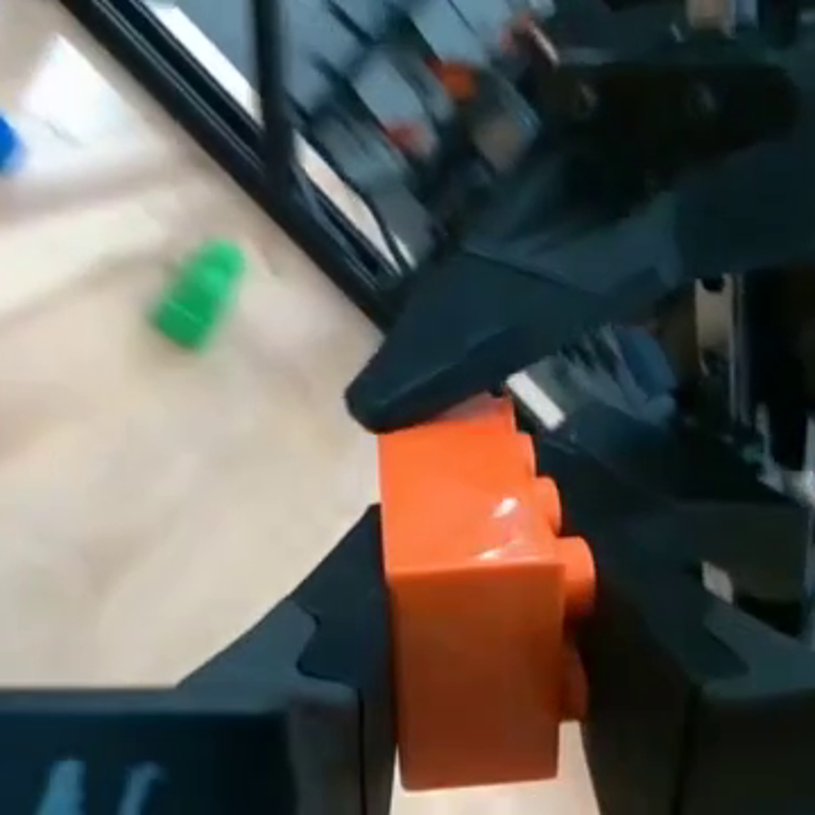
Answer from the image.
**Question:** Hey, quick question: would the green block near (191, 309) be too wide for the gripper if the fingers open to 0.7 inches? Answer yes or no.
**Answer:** yes

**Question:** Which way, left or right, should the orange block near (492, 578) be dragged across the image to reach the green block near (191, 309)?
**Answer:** left

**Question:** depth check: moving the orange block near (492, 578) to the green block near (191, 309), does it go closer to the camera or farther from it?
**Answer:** farther

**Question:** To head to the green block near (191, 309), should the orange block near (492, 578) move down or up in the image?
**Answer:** up

